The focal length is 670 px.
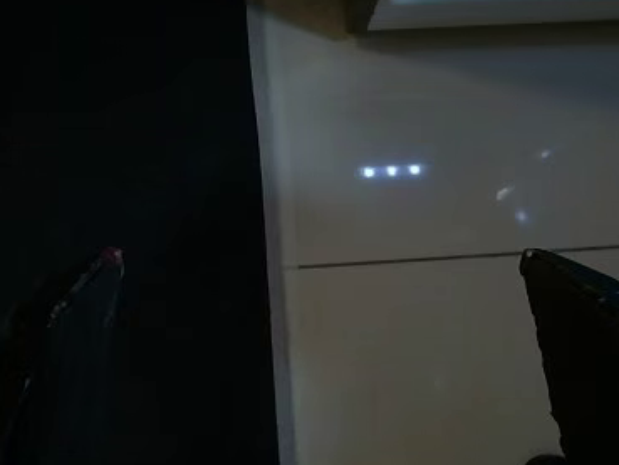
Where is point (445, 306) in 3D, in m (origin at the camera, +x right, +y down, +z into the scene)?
(0.136, 0.073, 0.688)

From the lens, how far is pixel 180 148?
2.258 feet

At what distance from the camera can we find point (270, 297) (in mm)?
675

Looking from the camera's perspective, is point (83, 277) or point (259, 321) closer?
point (83, 277)

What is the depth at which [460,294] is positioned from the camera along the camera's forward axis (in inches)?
27.26

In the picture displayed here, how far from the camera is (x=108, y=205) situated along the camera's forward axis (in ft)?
2.200

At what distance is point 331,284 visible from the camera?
0.683 metres

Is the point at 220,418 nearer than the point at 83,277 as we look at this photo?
No

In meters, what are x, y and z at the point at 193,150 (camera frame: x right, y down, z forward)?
(-0.120, -0.085, 0.689)

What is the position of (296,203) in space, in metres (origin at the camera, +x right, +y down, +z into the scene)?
(-0.014, -0.030, 0.692)

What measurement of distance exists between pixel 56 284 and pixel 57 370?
0.014 metres

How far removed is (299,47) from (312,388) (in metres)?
0.357

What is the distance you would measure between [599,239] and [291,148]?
0.341m

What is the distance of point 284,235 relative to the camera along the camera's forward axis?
686mm

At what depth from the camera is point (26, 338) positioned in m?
0.080

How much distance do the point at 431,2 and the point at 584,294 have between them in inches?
24.25

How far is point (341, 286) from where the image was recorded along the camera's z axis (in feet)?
2.242

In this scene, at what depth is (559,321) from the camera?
0.101 m

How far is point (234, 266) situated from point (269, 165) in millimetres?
111

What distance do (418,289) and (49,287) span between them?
24.34 inches
